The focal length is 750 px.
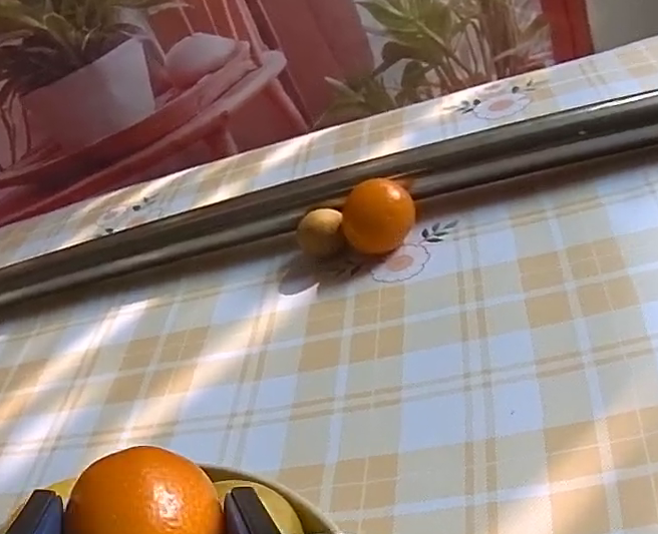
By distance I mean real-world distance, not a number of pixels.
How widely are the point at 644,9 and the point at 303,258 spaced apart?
118.4 centimetres

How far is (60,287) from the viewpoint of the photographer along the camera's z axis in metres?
0.45

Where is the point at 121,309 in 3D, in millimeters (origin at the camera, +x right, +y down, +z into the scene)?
(-120, 24, 424)

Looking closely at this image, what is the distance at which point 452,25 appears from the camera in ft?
2.98

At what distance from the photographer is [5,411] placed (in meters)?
0.38

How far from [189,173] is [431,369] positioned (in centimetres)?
31.7

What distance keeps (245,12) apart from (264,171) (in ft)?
1.16

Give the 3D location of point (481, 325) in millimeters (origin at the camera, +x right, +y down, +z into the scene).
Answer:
(65, 23, 313)

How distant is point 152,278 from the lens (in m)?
0.44

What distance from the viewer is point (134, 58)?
0.74 m

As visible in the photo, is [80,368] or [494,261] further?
[80,368]

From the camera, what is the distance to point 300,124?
34.11 inches

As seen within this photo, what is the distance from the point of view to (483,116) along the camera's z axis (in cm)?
46.5

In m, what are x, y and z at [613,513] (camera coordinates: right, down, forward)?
(0.095, 0.075, 0.220)

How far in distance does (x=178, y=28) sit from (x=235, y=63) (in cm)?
7.7

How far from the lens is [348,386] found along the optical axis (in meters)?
0.31

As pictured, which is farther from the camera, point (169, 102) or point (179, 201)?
point (169, 102)

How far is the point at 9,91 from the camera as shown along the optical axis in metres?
0.69

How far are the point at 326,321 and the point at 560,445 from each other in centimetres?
13.7

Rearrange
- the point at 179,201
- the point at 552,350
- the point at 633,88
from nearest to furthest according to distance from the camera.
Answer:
the point at 552,350, the point at 633,88, the point at 179,201

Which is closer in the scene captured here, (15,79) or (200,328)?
(200,328)

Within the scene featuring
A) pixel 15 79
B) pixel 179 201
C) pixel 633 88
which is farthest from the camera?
pixel 15 79

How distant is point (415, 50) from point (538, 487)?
748 mm
